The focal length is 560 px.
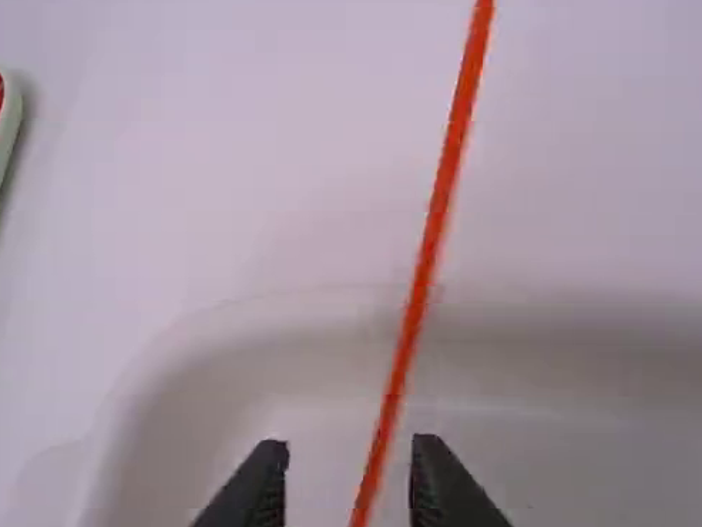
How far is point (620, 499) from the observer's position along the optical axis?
0.134 metres

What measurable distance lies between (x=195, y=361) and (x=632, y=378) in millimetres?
114

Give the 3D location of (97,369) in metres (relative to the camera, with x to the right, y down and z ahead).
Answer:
(-0.095, 0.040, 0.207)

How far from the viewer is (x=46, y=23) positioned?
29.6 centimetres

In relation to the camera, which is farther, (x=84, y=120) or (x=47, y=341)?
(x=84, y=120)

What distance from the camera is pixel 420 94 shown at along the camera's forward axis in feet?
0.648

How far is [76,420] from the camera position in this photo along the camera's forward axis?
203 mm

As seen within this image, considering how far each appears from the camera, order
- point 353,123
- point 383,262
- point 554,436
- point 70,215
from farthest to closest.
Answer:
1. point 70,215
2. point 353,123
3. point 383,262
4. point 554,436

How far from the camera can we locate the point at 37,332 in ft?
0.733

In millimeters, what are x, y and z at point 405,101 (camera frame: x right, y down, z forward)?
(19, -58, 199)

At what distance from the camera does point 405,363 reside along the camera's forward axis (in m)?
0.160

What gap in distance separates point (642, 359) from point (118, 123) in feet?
0.740

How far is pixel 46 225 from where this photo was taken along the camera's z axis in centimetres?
24.2

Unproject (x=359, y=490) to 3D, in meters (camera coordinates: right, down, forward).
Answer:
(0.002, 0.064, 0.156)

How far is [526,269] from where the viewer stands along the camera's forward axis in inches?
6.47

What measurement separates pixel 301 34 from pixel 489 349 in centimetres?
15.2

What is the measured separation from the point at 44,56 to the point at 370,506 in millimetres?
274

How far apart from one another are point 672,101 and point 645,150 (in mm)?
18

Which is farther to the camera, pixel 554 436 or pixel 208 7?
pixel 208 7

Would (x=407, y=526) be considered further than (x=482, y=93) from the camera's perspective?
No

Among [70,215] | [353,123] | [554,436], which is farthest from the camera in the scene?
[70,215]

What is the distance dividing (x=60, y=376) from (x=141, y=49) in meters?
0.153

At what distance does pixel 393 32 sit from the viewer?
21.2cm
